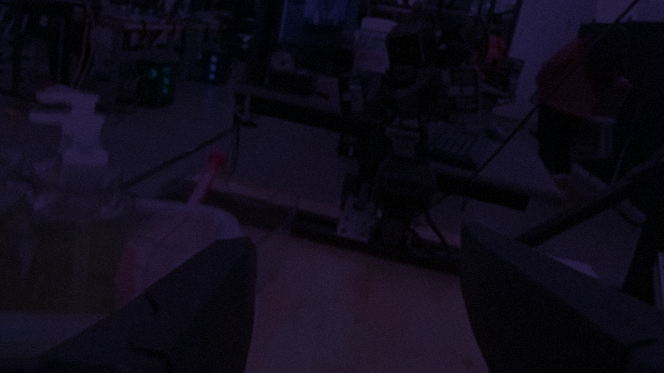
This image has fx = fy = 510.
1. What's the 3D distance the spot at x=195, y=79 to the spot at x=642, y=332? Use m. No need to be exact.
5.9 m
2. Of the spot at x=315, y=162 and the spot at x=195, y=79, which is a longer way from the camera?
the spot at x=195, y=79
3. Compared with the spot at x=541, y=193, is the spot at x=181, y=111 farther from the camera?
yes
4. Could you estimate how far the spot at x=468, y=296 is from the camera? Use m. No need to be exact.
0.1 m
